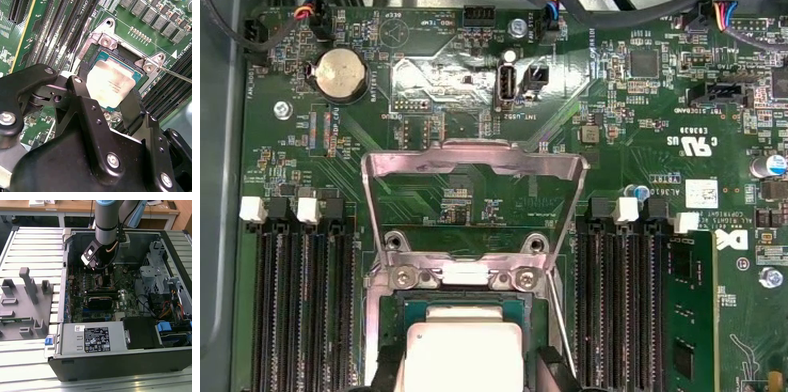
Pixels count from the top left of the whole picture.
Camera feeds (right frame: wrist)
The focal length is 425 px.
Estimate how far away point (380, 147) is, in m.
0.170
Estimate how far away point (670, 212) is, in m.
0.168
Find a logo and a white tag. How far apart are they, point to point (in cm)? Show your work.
Logo: at (736, 240), depth ≈ 16.7 cm
White tag: at (702, 190), depth ≈ 16.8 cm
Offset in the image plane ≈ 2.4 cm
Depth offset = 16.8 - 16.7 = 0.1 cm
Straight-line distance = sqrt(offset in the image plane^2 + depth offset^2) = sqrt(2.4^2 + 0.1^2) = 2.4 cm
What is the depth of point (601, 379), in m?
0.160
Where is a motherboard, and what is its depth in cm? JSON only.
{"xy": [618, 116], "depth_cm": 17.0}
